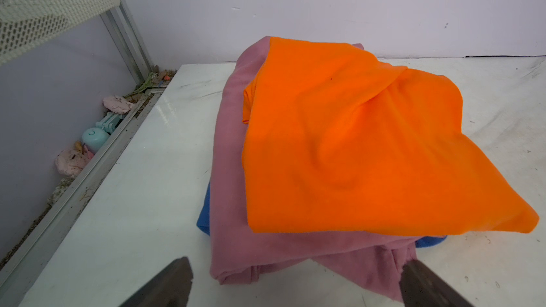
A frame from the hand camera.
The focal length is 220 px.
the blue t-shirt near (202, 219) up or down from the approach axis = down
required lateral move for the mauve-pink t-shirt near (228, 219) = left
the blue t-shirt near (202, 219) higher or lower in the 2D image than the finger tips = higher
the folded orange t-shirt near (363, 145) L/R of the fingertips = right
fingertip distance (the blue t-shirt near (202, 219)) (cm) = 11
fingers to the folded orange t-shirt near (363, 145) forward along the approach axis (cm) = 7
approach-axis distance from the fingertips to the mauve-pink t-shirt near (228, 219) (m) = 0.05
